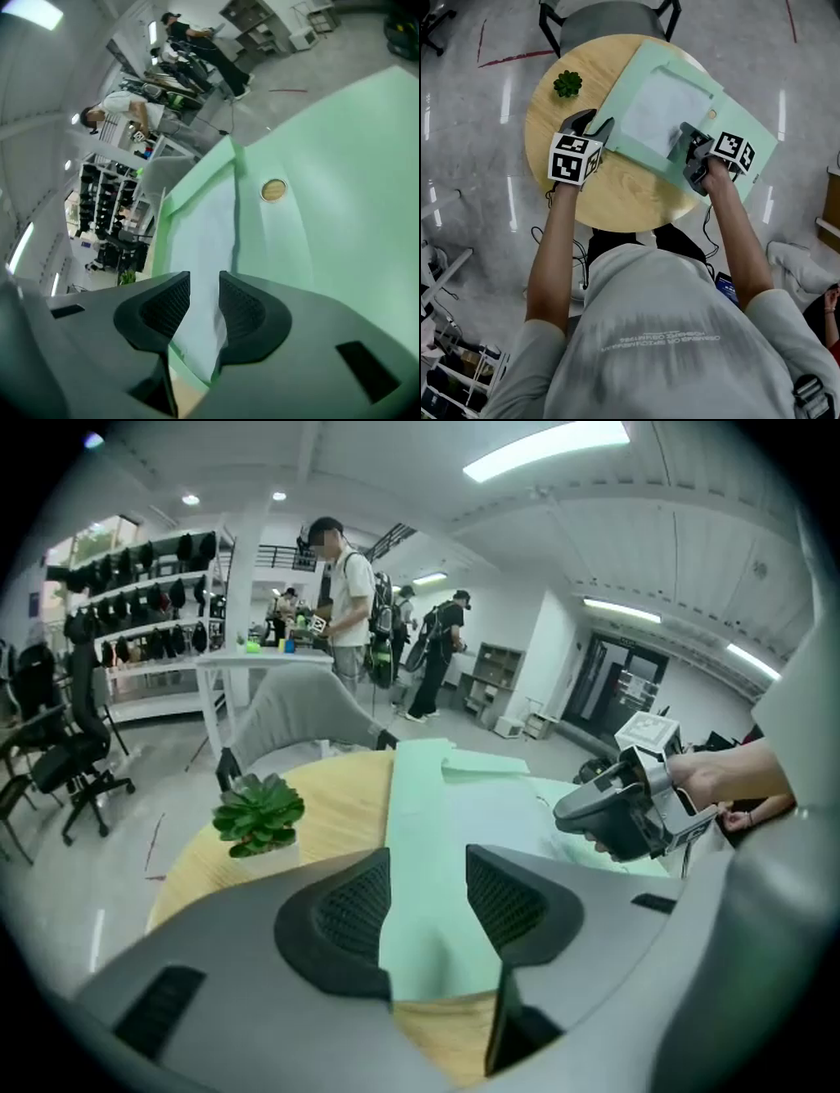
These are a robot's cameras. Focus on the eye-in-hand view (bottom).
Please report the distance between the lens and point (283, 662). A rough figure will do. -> 88 cm
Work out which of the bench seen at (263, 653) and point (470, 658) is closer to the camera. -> the bench seen at (263, 653)
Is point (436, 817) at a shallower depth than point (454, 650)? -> yes
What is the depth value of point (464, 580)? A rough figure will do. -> 318 cm
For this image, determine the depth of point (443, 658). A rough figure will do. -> 229 cm
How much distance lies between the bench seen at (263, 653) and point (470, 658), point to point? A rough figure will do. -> 341 cm
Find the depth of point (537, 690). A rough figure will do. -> 333 cm
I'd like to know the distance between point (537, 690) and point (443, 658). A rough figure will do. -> 216 cm
